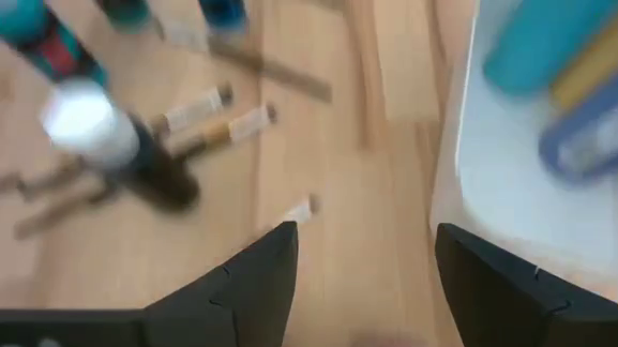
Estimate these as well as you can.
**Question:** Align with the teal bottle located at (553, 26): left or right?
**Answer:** Should be right.

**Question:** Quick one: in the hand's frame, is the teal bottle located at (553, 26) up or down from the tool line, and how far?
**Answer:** It's 7.7 centimetres up in the gripper's frame.

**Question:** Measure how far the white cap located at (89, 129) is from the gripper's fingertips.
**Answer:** Around 12.4 centimetres, I'd say.

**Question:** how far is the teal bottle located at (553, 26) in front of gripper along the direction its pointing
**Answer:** Approx. 13.0 centimetres.

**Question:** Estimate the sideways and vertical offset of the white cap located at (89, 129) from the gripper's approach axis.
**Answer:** You'd move 11.2 centimetres left and 3.2 centimetres up.

